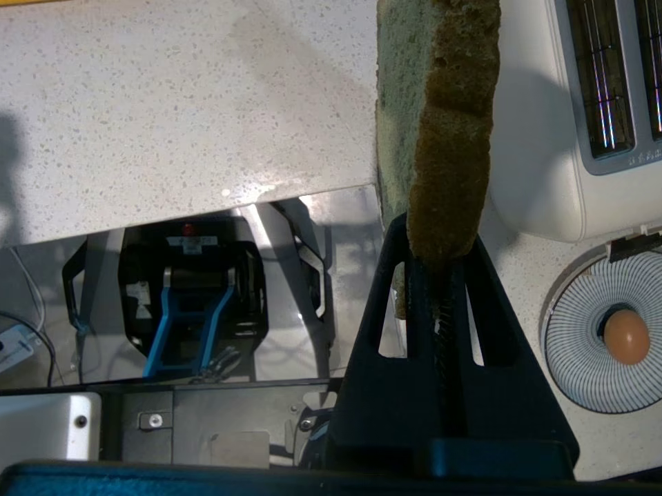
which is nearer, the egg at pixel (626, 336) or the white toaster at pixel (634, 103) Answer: the white toaster
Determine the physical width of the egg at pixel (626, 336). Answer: 1.9 in
